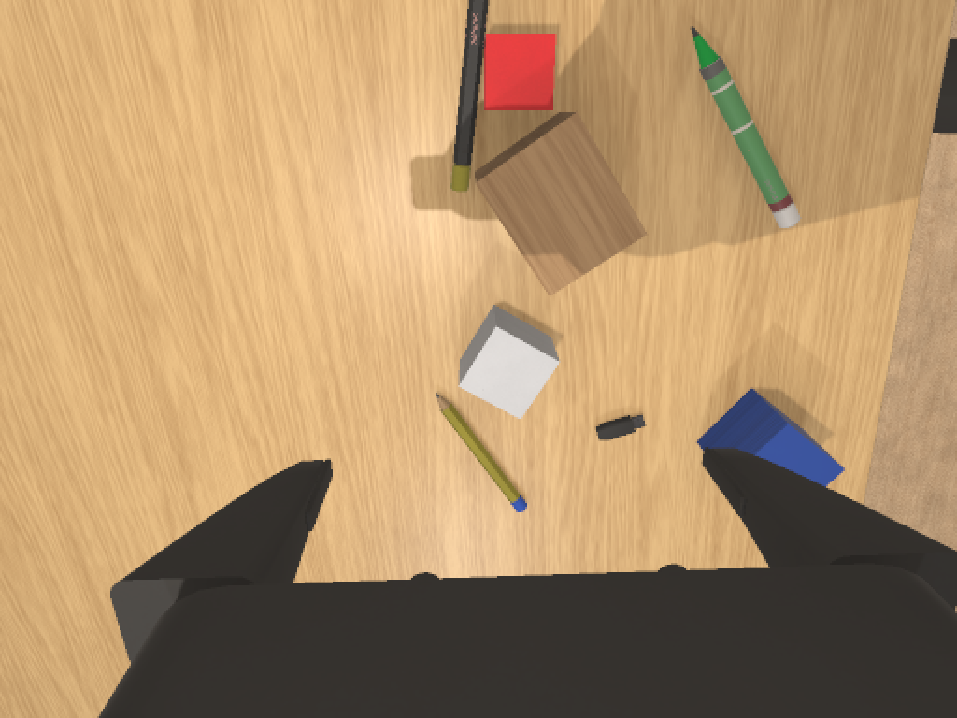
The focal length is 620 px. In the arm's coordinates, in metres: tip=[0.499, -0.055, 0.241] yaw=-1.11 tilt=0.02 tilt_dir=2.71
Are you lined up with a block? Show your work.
Block: pixel (559, 201)
Going straight down, the gripper lands at: (491, 253)
Error right in the picture ≈ 0.029 m
Error up in the picture ≈ 0.035 m
Picture right, in the arm's axes = (cos(yaw), sin(yaw)) = (cos(-1.11), sin(-1.11)) = (0.445, -0.896)
Picture up, in the arm's axes = (-sin(yaw), cos(yaw)) = (0.896, 0.445)
Move = error right · picture right + error up · picture up = 0.029 · (0.445, -0.896) + 0.035 · (0.896, 0.445) = (0.044, -0.010) m
New position = tip + move = (0.499, -0.055) + (0.044, -0.010) = (0.543, -0.065) m
Distance to move = √(0.044² + (-0.010)²) = 0.045 m
Lined up (within 0.02 m)? 0.045 ≥ 0.02, so no
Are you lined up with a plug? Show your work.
Plug: pixel (619, 427)
Going straight down, the gripper lands at: (491, 253)
Error right in the picture ≈ 0.075 m
Error up in the picture ≈ -0.105 m
Picture right, in the arm's axes = (cos(yaw), sin(yaw)) = (cos(-1.11), sin(-1.11)) = (0.445, -0.896)
Picture up, in the arm's axes = (-sin(yaw), cos(yaw)) = (0.896, 0.445)
Move = error right · picture right + error up · picture up = 0.075 · (0.445, -0.896) + (-0.105) · (0.896, 0.445) = (-0.061, -0.114) m
New position = tip + move = (0.499, -0.055) + (-0.061, -0.114) = (0.438, -0.169) m
Distance to move = √((-0.061)² + (-0.114)²) = 0.129 m
Lined up (within 0.02 m)? 0.129 ≥ 0.02, so no
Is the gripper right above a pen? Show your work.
Pen: pixel (744, 133)
Going straight down, the gripper lands at: (491, 253)
Error right in the picture ≈ 0.126 m
Error up in the picture ≈ 0.060 m
Picture right, in the arm's axes = (cos(yaw), sin(yaw)) = (cos(-1.11), sin(-1.11)) = (0.445, -0.896)
Picture up, in the arm's axes = (-sin(yaw), cos(yaw)) = (0.896, 0.445)
Move = error right · picture right + error up · picture up = 0.126 · (0.445, -0.896) + 0.060 · (0.896, 0.445) = (0.110, -0.086) m
New position = tip + move = (0.499, -0.055) + (0.110, -0.086) = (0.609, -0.141) m
Distance to move = √(0.110² + (-0.086)²) = 0.140 m
Lined up (within 0.02 m)? 0.140 ≥ 0.02, so no
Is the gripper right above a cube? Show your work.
Cube: pixel (771, 438)
Going straight down, the gripper lands at: (491, 253)
Error right in the picture ≈ 0.148 m
Error up in the picture ≈ -0.093 m
Picture right, in the arm's axes = (cos(yaw), sin(yaw)) = (cos(-1.11), sin(-1.11)) = (0.445, -0.896)
Picture up, in the arm's axes = (-sin(yaw), cos(yaw)) = (0.896, 0.445)
Move = error right · picture right + error up · picture up = 0.148 · (0.445, -0.896) + (-0.093) · (0.896, 0.445) = (-0.017, -0.174) m
New position = tip + move = (0.499, -0.055) + (-0.017, -0.174) = (0.482, -0.229) m
Distance to move = √((-0.017)² + (-0.174)²) = 0.175 m
Lined up (within 0.02 m)? 0.175 ≥ 0.02, so no
